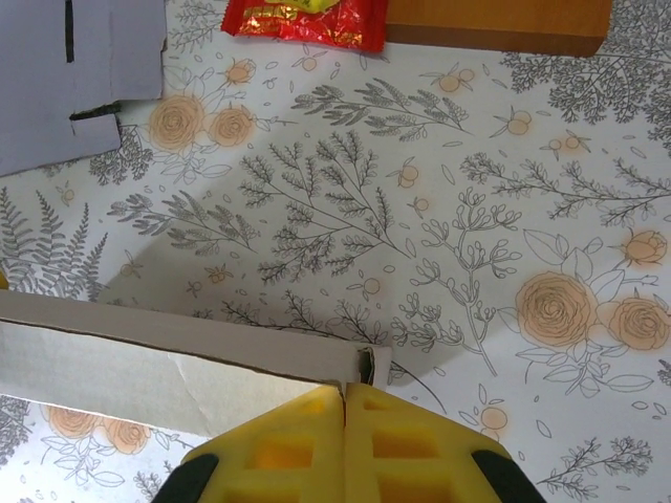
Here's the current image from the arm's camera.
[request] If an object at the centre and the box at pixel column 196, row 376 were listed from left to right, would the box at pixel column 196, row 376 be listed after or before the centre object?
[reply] Before
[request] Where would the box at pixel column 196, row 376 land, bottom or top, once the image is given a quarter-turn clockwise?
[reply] Top
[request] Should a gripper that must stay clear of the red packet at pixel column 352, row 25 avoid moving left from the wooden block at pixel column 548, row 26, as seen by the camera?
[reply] Yes
